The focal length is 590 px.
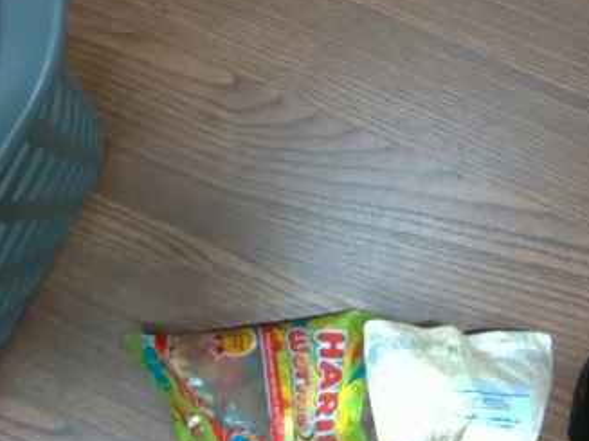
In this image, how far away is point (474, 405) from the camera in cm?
39.6

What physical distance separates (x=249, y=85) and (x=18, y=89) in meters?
0.292

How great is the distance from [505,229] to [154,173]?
26.7cm

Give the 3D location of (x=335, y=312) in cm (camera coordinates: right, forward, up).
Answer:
(2.9, 44.0, -6.7)

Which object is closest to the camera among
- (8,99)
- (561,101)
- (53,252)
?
(8,99)

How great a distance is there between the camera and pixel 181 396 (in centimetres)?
40.4

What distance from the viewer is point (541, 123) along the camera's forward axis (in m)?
0.453

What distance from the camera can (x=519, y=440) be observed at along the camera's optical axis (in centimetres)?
40.3

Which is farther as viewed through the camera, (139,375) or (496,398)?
(139,375)

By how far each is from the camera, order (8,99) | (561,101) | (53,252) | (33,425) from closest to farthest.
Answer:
(8,99) → (53,252) → (33,425) → (561,101)

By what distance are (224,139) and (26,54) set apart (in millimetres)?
282

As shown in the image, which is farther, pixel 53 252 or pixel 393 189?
pixel 393 189

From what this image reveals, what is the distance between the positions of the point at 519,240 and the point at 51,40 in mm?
384

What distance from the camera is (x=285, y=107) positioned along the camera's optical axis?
43.8cm

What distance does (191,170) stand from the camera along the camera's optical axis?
43.3 cm

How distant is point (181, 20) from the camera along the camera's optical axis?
0.433 meters

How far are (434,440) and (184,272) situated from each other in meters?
0.208

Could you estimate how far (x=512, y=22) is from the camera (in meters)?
0.452

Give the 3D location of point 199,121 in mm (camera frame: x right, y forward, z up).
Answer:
(-73, 433, 75)

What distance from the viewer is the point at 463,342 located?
42.6cm

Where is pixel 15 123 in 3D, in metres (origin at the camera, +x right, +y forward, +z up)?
(-0.077, 0.155, 0.027)

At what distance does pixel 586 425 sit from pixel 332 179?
0.358 m

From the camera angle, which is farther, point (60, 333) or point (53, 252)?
point (60, 333)
